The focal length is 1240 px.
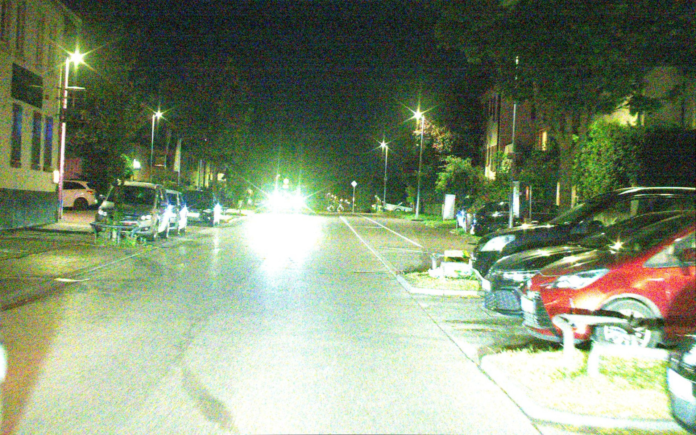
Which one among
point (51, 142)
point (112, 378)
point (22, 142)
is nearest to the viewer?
point (112, 378)

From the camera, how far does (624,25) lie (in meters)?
18.9

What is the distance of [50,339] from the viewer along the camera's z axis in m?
12.5

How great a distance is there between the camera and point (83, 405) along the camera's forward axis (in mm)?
8931

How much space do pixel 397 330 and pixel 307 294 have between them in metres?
5.03

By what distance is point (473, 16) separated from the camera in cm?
2044

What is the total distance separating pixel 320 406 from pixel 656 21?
42.4ft

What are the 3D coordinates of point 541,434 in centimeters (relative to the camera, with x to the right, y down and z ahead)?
(127, 142, 803)

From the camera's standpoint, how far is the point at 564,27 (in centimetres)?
1976

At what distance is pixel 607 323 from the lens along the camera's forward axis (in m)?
10.7

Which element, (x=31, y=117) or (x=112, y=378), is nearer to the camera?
(x=112, y=378)

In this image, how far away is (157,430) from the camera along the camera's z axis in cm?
809

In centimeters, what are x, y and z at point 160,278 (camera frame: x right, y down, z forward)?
(-318, 112, 2137)

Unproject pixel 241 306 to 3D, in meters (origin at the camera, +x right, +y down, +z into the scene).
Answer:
(-1.39, 1.25, 16.68)

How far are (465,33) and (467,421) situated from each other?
13.3 metres

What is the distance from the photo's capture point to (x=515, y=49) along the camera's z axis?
69.7 ft

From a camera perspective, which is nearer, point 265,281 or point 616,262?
point 616,262

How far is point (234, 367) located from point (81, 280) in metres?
10.3

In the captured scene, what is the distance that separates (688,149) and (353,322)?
67.7 ft

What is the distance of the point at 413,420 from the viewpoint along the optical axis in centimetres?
849

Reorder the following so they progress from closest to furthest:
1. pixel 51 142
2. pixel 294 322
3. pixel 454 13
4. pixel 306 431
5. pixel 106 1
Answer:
pixel 306 431 → pixel 294 322 → pixel 454 13 → pixel 51 142 → pixel 106 1

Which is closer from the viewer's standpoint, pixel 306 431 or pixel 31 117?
pixel 306 431

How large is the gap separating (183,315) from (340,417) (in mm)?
6940
